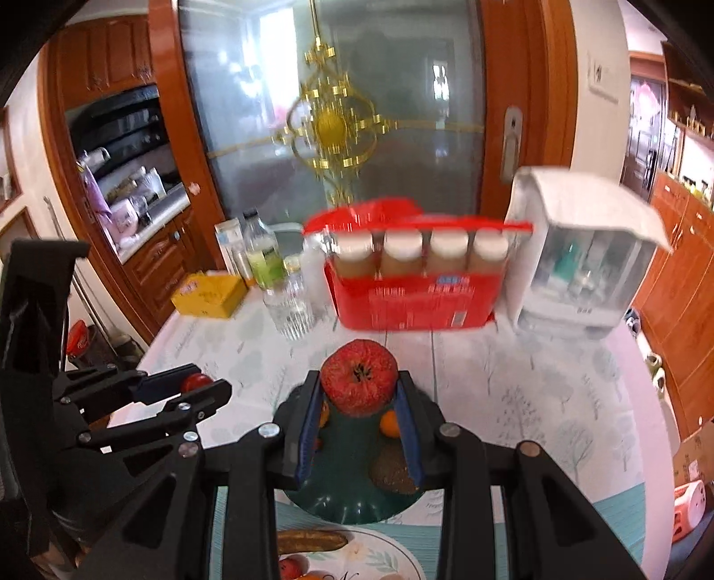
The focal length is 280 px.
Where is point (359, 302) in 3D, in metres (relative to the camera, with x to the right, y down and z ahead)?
(0.001, -0.007, 0.432)

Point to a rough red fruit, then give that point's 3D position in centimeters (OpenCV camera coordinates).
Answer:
[359, 375], at (0.1, 2.8, 10.7)

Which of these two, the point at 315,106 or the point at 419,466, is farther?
the point at 315,106

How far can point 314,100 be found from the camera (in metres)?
0.41

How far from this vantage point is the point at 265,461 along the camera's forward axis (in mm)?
67

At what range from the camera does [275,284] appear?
0.58 m

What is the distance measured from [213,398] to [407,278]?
30.2 cm

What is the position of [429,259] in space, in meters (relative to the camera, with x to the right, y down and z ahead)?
(0.101, -0.067, 0.372)

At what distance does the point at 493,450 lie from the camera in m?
0.07

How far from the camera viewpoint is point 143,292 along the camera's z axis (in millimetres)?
1096

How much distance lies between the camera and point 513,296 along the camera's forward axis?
1.445 ft

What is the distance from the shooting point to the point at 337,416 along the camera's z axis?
1.244 ft

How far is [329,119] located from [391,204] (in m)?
0.26

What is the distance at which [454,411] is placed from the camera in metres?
0.37

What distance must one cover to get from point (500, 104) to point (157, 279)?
1.63 meters

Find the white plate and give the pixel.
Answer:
[379,553]

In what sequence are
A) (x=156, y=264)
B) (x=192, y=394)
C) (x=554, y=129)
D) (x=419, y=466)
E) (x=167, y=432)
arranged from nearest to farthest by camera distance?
(x=419, y=466) → (x=167, y=432) → (x=192, y=394) → (x=554, y=129) → (x=156, y=264)

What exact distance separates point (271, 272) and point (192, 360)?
25.6 cm

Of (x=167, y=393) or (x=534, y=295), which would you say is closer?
(x=167, y=393)
